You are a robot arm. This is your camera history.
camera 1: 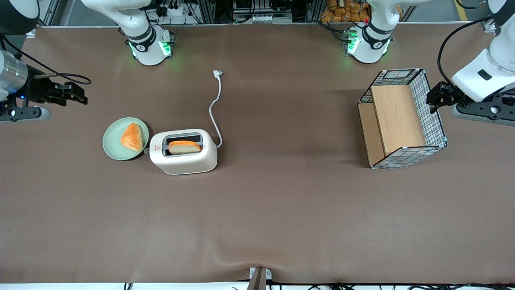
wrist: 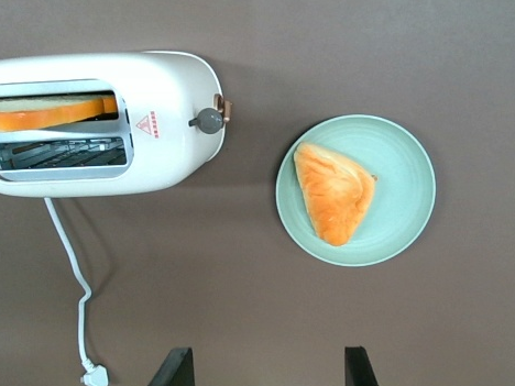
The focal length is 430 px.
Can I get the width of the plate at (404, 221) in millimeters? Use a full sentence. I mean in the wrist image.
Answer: The plate at (404, 221) has a width of 203 mm.
